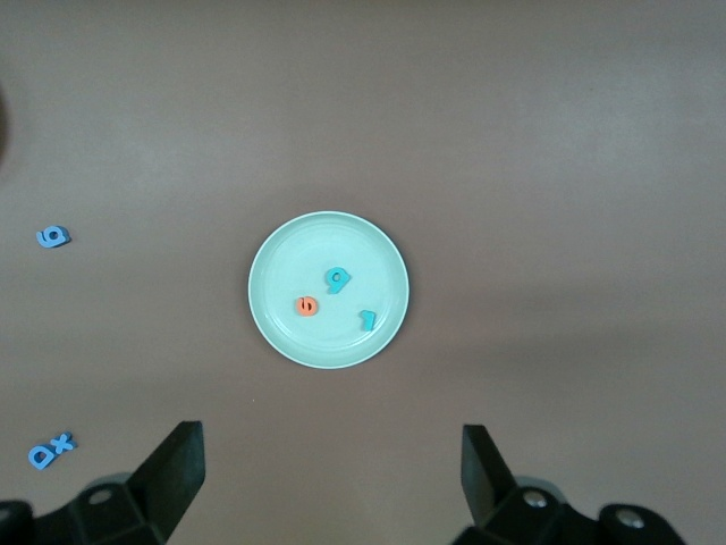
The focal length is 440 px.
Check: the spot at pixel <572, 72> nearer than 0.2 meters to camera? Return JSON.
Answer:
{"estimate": false}
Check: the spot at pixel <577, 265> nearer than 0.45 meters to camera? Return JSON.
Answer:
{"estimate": false}
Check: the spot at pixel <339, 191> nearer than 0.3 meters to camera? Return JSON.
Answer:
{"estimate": false}
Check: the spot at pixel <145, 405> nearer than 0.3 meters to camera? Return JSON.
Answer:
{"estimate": false}
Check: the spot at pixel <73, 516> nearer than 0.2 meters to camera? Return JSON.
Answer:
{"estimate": true}
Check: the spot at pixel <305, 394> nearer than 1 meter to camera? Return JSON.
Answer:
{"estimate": true}
